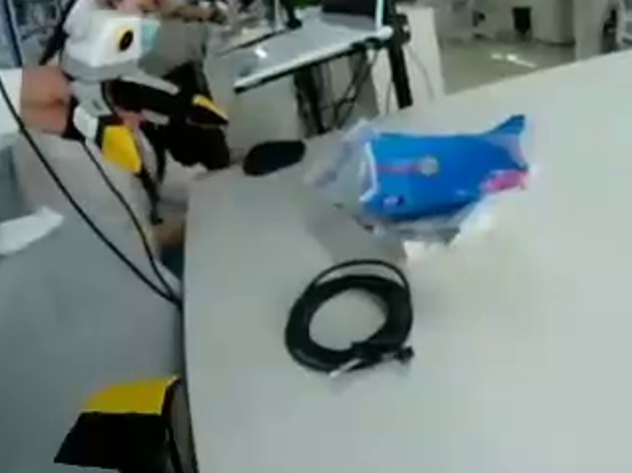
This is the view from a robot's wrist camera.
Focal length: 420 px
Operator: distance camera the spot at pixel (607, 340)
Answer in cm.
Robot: 24.1
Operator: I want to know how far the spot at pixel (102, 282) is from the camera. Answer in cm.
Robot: 36.5
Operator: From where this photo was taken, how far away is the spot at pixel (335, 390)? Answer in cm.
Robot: 29.1
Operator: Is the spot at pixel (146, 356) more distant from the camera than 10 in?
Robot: yes
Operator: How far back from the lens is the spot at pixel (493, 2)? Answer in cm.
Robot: 394.9
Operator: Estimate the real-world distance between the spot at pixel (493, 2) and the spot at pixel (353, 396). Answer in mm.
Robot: 4973
